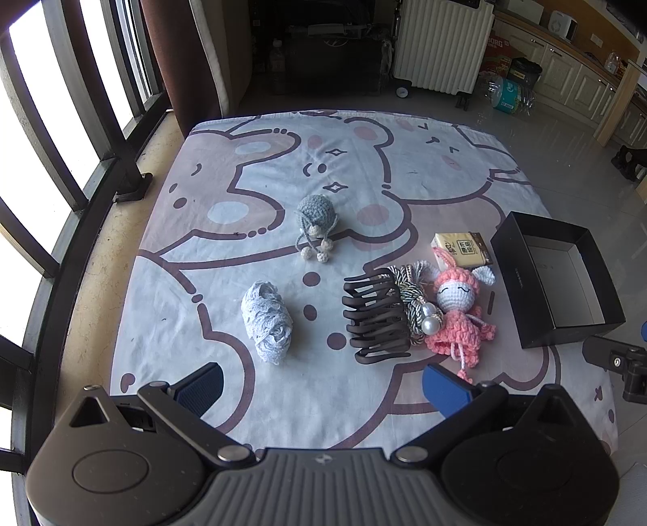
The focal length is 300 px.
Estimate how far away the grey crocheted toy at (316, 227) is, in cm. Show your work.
Physical size ≈ 7.6 cm
Endpoints: (316, 254), (317, 194)
Apparent size = √((317 - 316)² + (254 - 194)²) = 60 px
Depth = focal length · physical size / apparent size = 300 · 7.6 / 60 = 38.0 cm
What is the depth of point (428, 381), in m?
0.125
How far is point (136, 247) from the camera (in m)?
0.466
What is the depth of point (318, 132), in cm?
52.4
